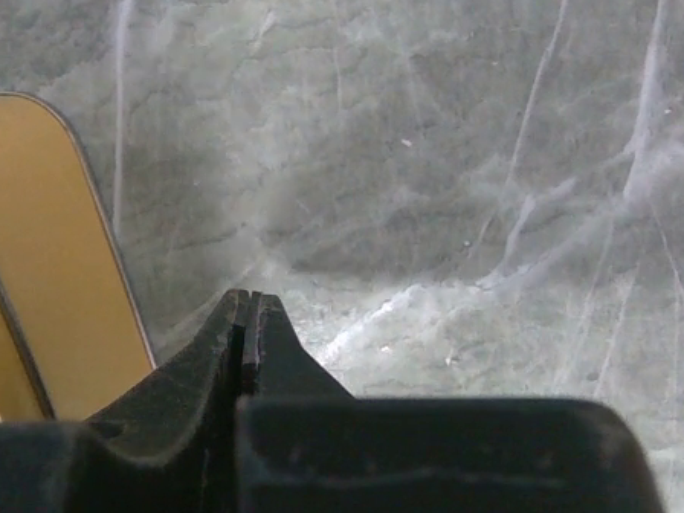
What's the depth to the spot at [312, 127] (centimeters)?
15.2cm

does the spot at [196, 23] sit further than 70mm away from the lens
yep

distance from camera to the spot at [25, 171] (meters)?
0.132m

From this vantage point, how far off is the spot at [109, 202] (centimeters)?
16.4cm

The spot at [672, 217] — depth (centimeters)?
15.1cm

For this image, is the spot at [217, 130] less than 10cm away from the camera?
nope

